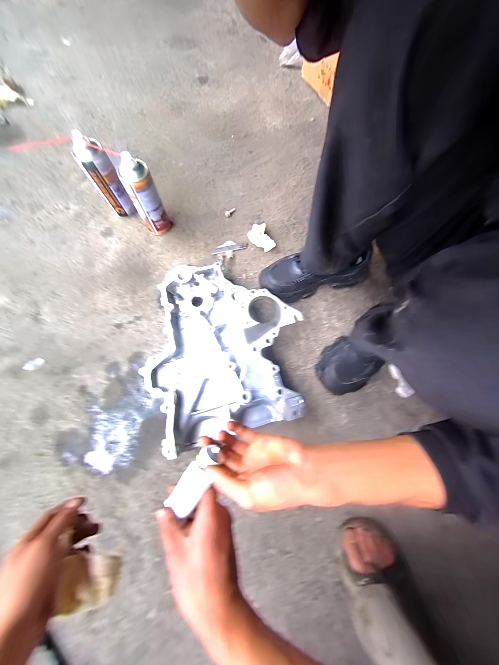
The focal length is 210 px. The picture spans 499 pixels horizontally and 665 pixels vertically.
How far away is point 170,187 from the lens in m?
0.64

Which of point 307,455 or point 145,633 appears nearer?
point 307,455

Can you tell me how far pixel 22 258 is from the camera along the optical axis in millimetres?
556

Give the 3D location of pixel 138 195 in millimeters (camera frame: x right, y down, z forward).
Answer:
(-250, -309, 473)

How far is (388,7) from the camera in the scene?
4.27 inches

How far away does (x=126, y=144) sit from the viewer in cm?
65.8

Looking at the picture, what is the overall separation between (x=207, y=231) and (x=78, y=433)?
59.3 cm

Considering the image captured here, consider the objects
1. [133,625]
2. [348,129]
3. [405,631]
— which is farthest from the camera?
[133,625]

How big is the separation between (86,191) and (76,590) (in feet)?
2.85

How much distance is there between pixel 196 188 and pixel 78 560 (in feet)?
2.71

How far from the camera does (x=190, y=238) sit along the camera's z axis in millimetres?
597

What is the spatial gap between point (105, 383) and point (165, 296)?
0.24m

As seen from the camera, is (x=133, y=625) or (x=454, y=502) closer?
(x=454, y=502)

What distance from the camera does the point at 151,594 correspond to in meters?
0.41

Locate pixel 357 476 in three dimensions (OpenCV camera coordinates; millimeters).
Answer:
(120, 159, 232)

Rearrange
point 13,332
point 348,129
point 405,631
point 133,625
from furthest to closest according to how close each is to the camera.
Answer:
point 13,332
point 133,625
point 405,631
point 348,129

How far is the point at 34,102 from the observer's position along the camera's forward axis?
0.68 m

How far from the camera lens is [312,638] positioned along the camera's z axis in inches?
15.16

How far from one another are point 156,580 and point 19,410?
1.510ft

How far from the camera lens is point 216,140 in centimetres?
68.9

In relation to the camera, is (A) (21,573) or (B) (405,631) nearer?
(A) (21,573)

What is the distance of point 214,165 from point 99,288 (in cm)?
51.6

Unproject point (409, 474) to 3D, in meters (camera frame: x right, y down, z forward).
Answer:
(0.178, 0.157, 0.233)
